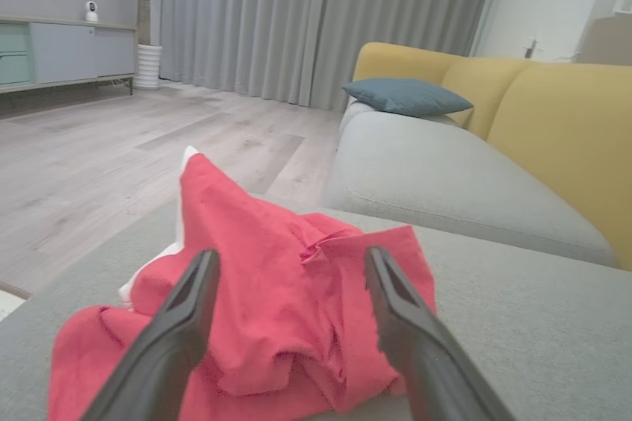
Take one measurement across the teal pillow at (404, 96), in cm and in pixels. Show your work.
Physical size ≈ 63.6 cm
Edges: (344, 86), (471, 107)
Size in pixels = √((471 - 344)² + (107 - 86)²) = 129 px
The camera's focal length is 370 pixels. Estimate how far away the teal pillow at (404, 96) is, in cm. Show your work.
Distance = focal length · physical size / size in pixels = 370 · 63.6 / 129 = 182.4 cm
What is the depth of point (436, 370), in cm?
6.5
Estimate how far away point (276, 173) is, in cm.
176.2
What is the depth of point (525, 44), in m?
2.118
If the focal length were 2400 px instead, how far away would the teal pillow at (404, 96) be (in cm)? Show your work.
Distance = focal length · physical size / size in pixels = 2400 · 63.6 / 129 = 1183.3 cm
